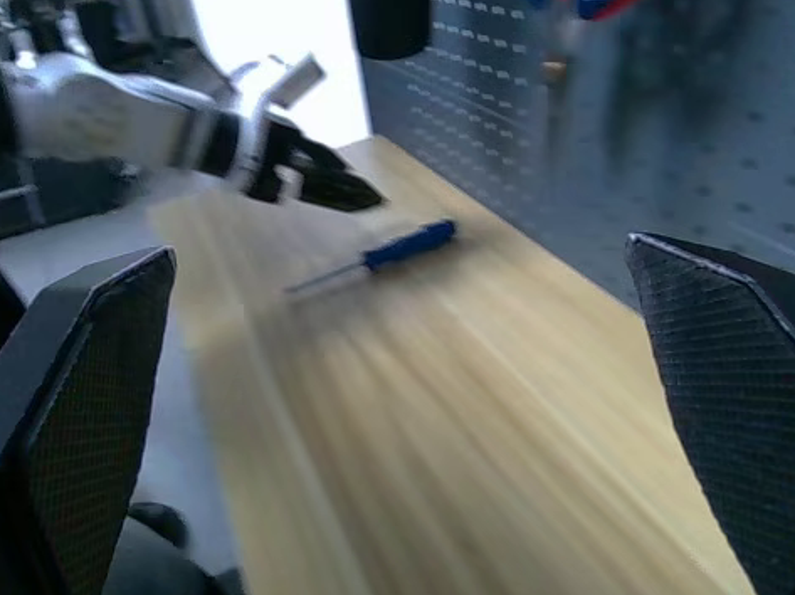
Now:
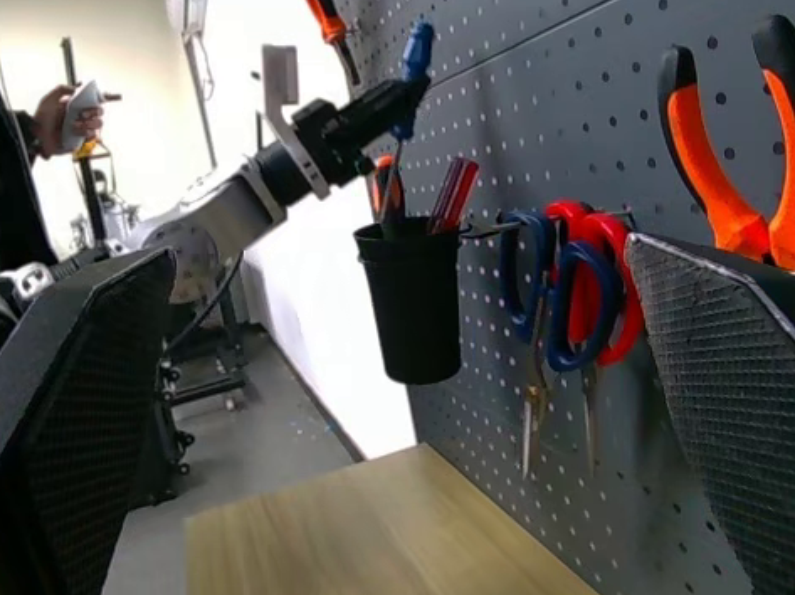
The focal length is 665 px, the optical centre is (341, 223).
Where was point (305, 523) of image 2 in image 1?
[266, 205]
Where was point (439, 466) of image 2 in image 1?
[399, 157]
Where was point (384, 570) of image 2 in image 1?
[346, 239]
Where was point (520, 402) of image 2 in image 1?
[485, 80]
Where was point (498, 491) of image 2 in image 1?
[451, 170]
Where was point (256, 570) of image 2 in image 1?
[224, 245]
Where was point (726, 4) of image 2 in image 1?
out of view
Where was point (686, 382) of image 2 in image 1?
on the gripper
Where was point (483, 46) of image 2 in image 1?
out of view
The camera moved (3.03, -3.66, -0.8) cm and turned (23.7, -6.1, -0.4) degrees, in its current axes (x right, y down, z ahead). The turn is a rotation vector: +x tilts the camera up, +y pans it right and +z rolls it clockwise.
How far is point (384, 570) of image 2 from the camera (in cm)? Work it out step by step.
In image 1: (346, 239)
Lens distortion: small
Without the rotation = (346, 239) rotated by (-23.7, 6.1, 0.4) degrees = (421, 536)
Parallax in x = 421 - 384 = 37 px
Pixels from centre = 421 - 341 = 80 px
Depth = (focal length * move right - pixels from centre * move ahead) / parallax = (665 * 3.03 - 80 * (-0.8)) / 37 = (2014.95 - (-64)) / 37 = 2078.95 / 37 = 56.2 cm
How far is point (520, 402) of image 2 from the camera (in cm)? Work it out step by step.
In image 1: (485, 80)
Lens distortion: small
Without the rotation = (485, 80) rotated by (-23.7, 6.1, 0.4) degrees = (562, 361)
Parallax in x = 562 - 520 = 42 px
Pixels from centre = 562 - 341 = 221 px
Depth = (focal length * move right - pixels from centre * move ahead) / parallax = (665 * 3.03 - 221 * (-0.8)) / 42 = (2014.95 - (-176.8)) / 42 = 2191.75 / 42 = 52.2 cm
